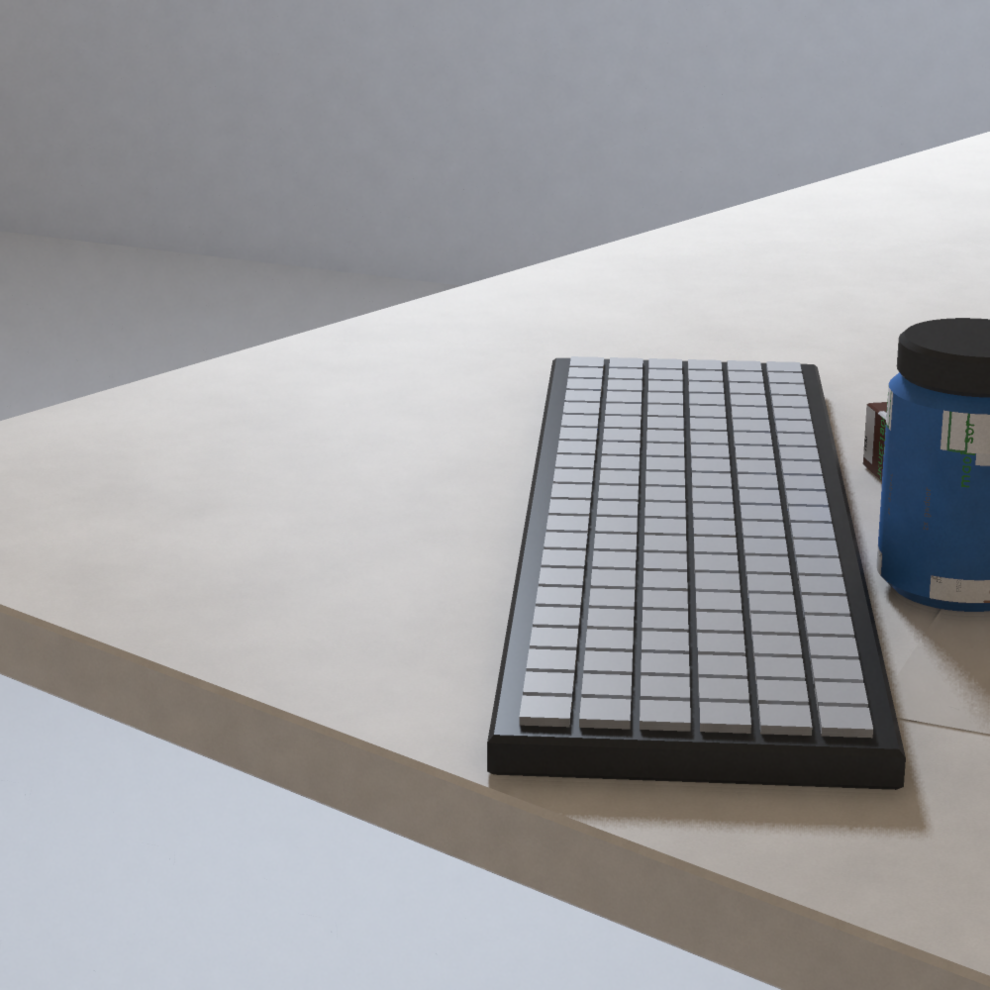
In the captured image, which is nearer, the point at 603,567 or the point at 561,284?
the point at 603,567

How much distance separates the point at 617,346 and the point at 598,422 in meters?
0.178

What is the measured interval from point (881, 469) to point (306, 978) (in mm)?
1475

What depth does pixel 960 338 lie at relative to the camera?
2.732 ft

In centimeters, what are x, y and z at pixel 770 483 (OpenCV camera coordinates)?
(11.3, -0.5, 92.9)

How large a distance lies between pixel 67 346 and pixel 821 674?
3.947 m

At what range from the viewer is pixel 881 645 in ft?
2.669

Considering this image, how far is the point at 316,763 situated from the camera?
0.752m

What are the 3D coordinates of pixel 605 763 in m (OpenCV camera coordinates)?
(0.035, 0.084, 0.708)

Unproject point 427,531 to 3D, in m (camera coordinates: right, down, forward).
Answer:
(-0.028, 0.015, 0.923)

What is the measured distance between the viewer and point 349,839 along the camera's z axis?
260.1cm

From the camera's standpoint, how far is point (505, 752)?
71.0 centimetres

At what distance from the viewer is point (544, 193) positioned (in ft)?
16.031

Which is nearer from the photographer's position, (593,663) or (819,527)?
(593,663)

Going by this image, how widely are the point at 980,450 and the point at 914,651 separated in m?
0.077

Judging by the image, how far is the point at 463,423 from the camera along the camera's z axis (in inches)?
41.71

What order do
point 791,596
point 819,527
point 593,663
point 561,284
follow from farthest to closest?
point 561,284, point 819,527, point 791,596, point 593,663

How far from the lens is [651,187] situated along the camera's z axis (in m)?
4.779

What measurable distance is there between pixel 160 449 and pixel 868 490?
315 mm

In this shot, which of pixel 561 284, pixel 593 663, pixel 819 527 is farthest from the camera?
pixel 561 284

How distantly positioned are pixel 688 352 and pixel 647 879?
541 mm

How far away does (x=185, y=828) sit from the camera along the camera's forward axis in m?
2.624
